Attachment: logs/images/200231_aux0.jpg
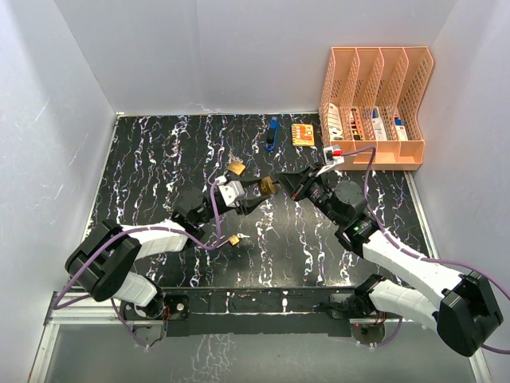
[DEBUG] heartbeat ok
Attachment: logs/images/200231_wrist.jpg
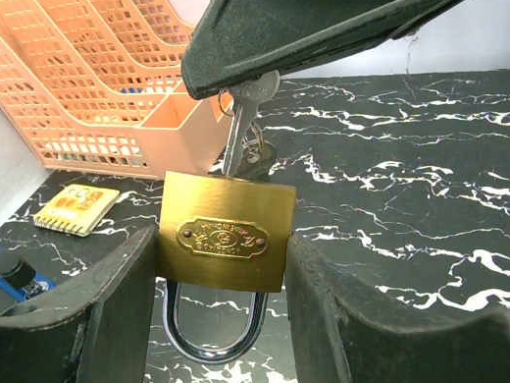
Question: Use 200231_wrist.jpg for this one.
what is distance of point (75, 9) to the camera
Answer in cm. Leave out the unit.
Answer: 59.1

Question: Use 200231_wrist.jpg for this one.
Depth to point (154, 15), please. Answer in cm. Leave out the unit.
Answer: 72.4

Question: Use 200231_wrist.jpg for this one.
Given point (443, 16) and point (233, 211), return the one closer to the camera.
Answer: point (233, 211)

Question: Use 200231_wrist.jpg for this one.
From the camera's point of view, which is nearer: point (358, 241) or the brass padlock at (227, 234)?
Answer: brass padlock at (227, 234)

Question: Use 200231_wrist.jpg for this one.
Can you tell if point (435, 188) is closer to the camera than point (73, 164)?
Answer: Yes

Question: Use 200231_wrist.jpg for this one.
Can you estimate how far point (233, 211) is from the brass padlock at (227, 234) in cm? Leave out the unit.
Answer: 0.8

